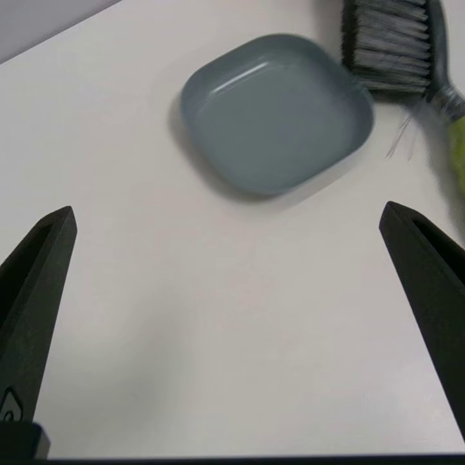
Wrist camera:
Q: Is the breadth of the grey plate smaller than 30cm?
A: Yes
